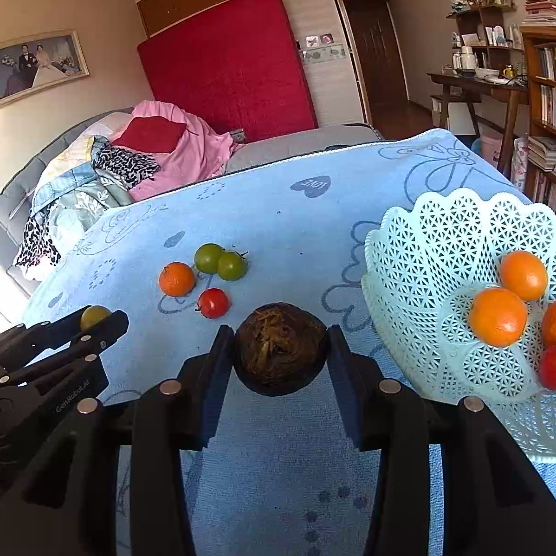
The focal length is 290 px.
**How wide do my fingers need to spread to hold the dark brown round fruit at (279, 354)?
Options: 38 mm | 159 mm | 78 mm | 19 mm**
38 mm

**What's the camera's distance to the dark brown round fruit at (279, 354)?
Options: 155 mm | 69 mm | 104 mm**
104 mm

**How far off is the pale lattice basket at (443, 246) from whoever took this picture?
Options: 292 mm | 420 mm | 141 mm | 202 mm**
202 mm

